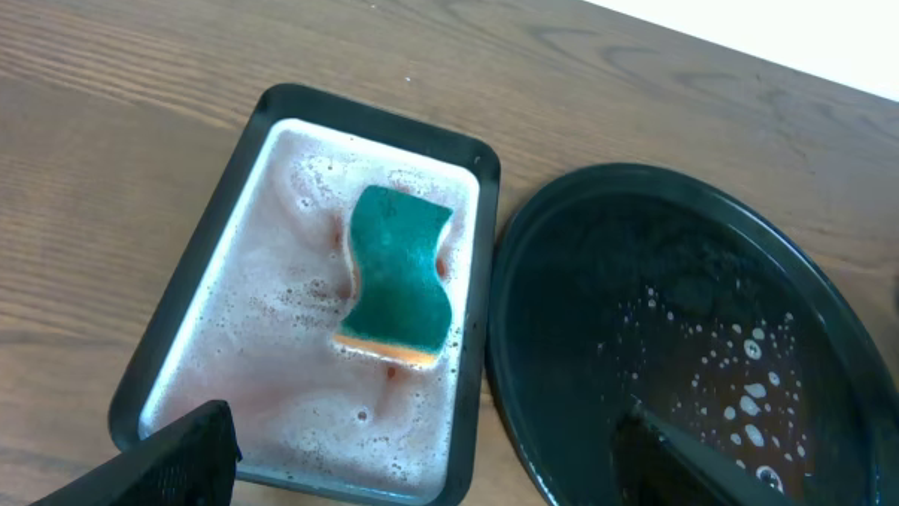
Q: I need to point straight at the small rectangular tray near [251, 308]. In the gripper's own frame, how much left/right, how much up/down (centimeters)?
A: Left by 10.9 centimeters, then down by 9.0 centimeters
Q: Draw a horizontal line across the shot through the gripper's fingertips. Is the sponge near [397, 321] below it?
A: No
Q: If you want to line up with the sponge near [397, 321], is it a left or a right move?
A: Left
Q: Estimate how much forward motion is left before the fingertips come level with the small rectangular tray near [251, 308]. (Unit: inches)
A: Approx. 7.3 inches
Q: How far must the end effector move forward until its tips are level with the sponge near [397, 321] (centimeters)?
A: Approx. 18.1 centimeters
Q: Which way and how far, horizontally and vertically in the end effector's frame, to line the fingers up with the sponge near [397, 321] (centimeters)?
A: Left by 1.7 centimeters, then down by 9.6 centimeters
